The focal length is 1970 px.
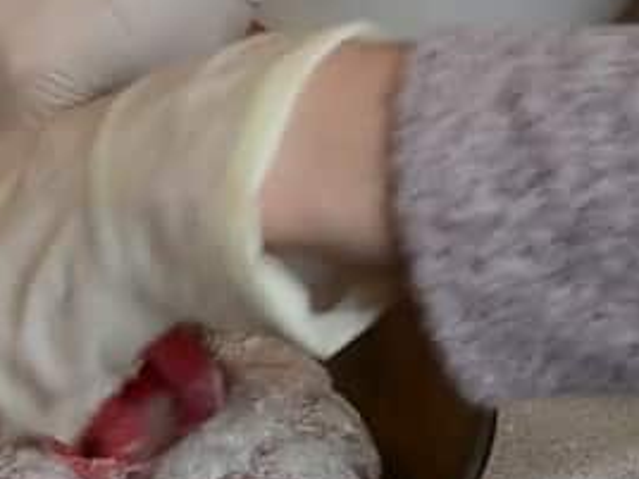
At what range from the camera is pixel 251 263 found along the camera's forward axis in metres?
0.48

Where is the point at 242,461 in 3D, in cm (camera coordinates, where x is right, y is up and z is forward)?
(-2, -6, 56)

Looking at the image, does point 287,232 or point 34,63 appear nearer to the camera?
point 287,232

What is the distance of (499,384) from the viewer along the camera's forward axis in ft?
1.55

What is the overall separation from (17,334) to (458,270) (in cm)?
14

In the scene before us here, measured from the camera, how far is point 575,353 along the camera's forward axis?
46 centimetres

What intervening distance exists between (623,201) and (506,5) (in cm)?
38

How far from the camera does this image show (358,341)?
0.62m

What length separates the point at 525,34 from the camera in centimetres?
48

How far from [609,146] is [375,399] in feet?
0.61

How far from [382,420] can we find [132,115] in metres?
0.15

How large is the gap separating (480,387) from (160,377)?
0.14 meters

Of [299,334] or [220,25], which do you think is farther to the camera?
[220,25]

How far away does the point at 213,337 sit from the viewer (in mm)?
597

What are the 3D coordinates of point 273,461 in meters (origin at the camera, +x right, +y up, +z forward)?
(-0.01, -0.06, 0.55)

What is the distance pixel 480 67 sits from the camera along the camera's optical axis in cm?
47

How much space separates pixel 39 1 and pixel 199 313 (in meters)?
0.16

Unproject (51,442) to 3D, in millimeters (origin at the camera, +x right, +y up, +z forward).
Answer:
(-76, -58, 559)

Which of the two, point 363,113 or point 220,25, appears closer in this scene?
point 363,113

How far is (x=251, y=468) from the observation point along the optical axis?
555 millimetres

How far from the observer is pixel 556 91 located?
455 mm
